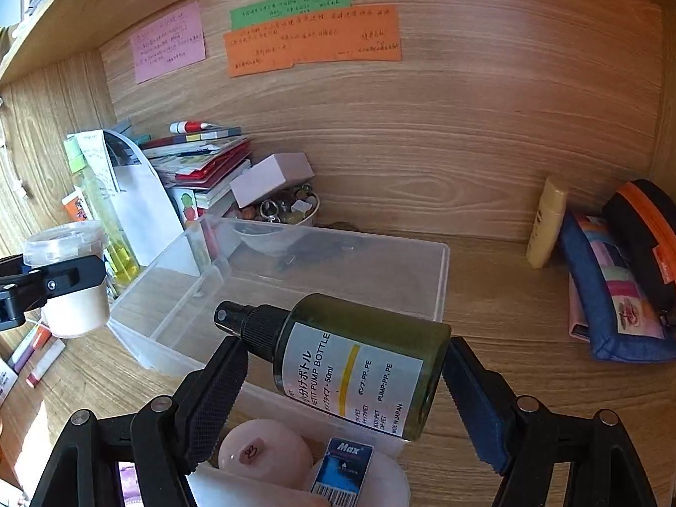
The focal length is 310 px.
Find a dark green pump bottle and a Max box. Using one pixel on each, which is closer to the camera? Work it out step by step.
Dark green pump bottle: at (357, 366), depth ≈ 8.4 cm
Max box: at (345, 475), depth ≈ 14.5 cm
Comparison: 8.4 < 14.5
Closer to the camera: dark green pump bottle
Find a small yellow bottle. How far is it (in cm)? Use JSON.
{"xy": [547, 221], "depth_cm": 27.1}
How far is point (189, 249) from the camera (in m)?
0.296
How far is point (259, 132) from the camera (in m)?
0.356
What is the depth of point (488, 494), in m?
0.146
